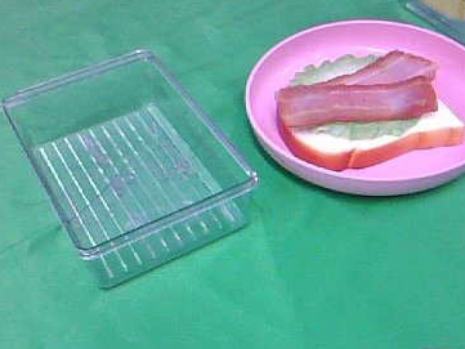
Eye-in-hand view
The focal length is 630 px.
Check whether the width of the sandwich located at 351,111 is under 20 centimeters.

Yes.

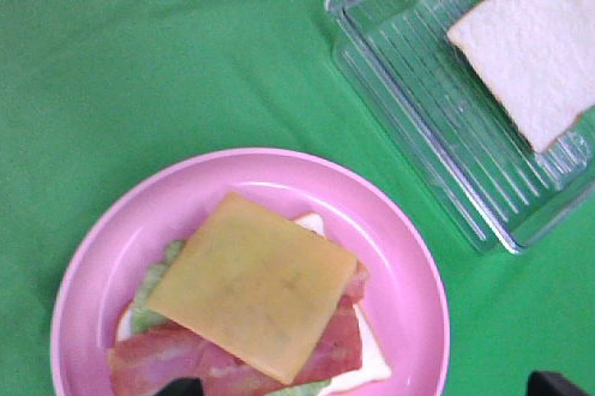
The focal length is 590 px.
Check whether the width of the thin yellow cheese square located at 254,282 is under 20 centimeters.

Yes.

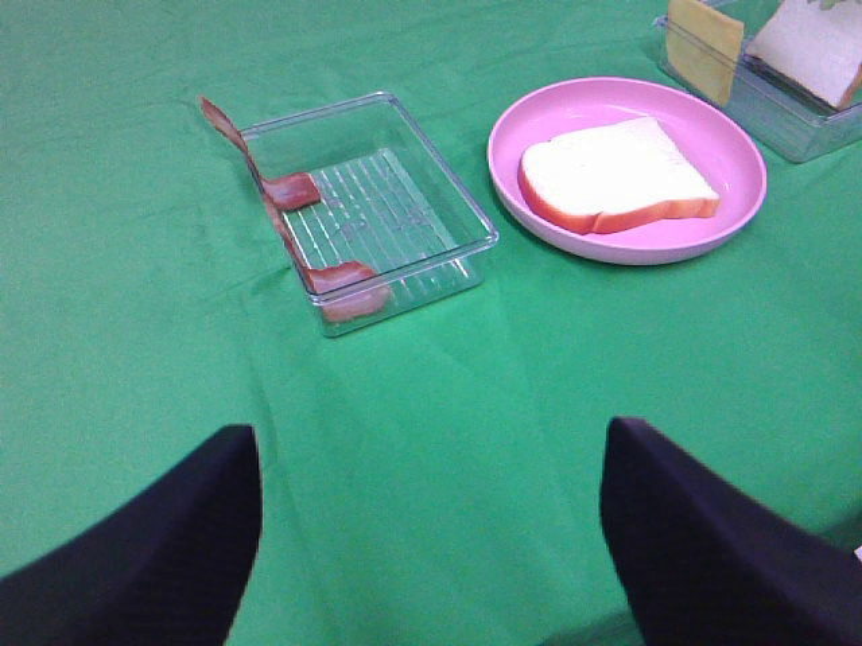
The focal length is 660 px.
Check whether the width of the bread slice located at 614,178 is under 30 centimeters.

Yes.

